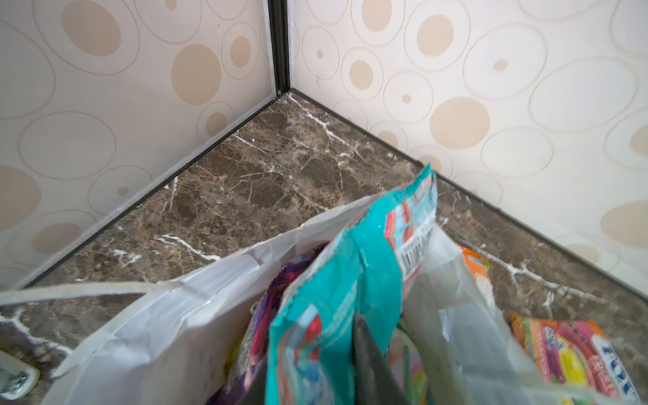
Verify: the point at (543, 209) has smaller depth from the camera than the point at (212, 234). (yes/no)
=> No
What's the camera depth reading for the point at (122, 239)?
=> 37.2cm
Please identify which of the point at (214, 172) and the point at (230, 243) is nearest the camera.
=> The point at (230, 243)
